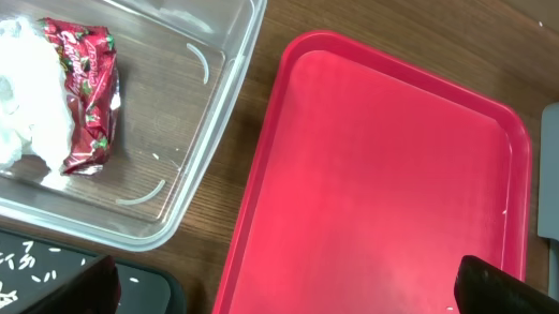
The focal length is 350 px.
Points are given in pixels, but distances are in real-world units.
Please give distance of the spot at pixel <362, 21> from the spot at pixel <280, 175>.
=> Roughly 189 millimeters.
Find out if the spot at pixel <362, 21> is farther than 870 millimeters from the camera
Write 1 for yes and 0 for no.
=> 0
Does the gap between the lens and the spot at pixel <93, 43> exceed 200 millimeters? Write 1 for yes and 0 for no.
=> 1
For the spot at pixel <352, 219> and the spot at pixel <109, 167>, which is farther from the camera?
=> The spot at pixel <352, 219>.
In the actual world, the spot at pixel <339, 274> is how far from the spot at pixel <352, 219>?
=> Roughly 51 millimeters.
